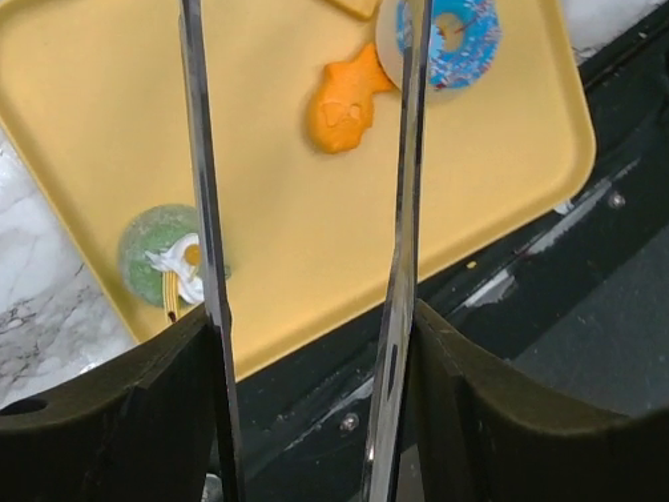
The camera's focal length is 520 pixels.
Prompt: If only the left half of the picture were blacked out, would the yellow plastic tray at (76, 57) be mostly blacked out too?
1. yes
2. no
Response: 1

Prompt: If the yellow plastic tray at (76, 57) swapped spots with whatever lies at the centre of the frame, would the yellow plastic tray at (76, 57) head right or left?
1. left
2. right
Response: 2

